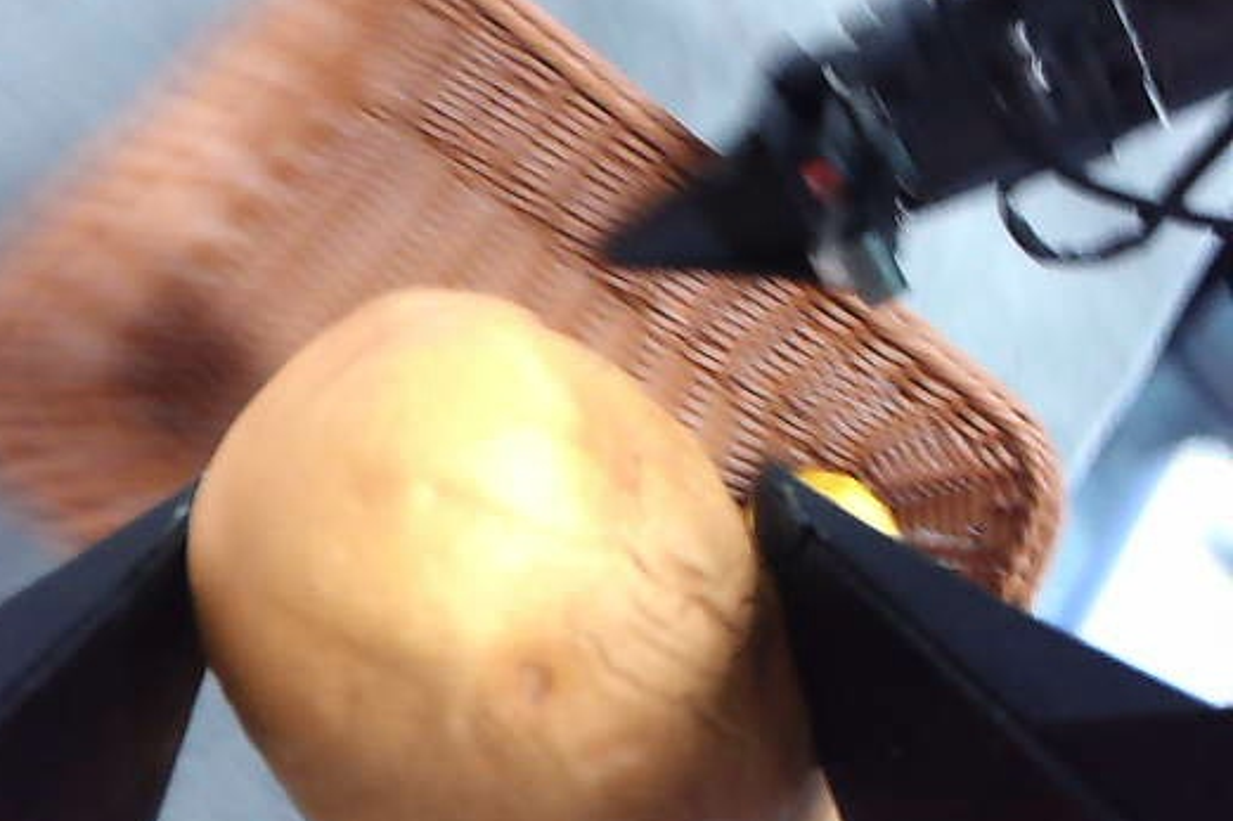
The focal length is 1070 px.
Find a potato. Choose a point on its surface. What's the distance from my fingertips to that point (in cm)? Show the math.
Where the fingertips would meet: pixel (492, 508), depth ≈ 13.3 cm
Potato: pixel (488, 599), depth ≈ 9.1 cm
Ahead = object depth - fingertip depth = 9.1 - 13.3 = -4.2 cm
Right of the fingertips ≈ 0.0 cm
Down from the fingertips ≈ -0.1 cm
Distance = sqrt(ahead^2 + right^2 + down^2) = sqrt((-4.2)^2 + 0.0^2 + (-0.1)^2) = 4.2 cm
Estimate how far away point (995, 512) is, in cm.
36.1
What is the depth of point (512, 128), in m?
0.368
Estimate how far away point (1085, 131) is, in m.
0.275
